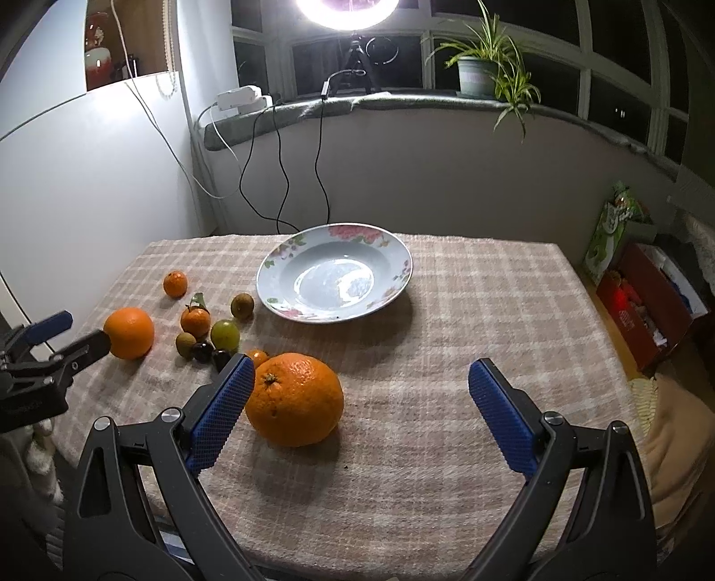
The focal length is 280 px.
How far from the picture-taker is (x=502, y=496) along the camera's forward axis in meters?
0.14

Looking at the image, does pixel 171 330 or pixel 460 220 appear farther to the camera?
pixel 460 220

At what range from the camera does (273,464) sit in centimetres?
17.6

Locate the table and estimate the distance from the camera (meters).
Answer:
(469, 313), 0.288 meters

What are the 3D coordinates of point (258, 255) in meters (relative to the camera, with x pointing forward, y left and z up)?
(0.404, 0.154, 0.041)

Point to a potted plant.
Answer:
(483, 72)

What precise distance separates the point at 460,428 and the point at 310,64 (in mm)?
1551

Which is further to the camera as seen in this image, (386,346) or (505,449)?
(386,346)

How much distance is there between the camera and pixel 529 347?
241 millimetres

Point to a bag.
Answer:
(605, 237)

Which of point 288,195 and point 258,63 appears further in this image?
point 258,63

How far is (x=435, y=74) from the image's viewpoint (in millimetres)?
1000

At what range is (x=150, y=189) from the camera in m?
0.49

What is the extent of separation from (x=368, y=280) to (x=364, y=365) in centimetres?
11.2

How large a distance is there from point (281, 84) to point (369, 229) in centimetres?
122.2

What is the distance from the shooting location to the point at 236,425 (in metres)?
0.20

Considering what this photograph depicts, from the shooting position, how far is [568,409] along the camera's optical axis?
17.9cm

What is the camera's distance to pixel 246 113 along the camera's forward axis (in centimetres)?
57.1

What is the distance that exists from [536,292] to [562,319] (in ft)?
0.17

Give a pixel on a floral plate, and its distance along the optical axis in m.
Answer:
(286, 259), 0.348 m

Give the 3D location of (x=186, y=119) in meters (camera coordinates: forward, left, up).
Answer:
(0.558, 0.482, 0.454)
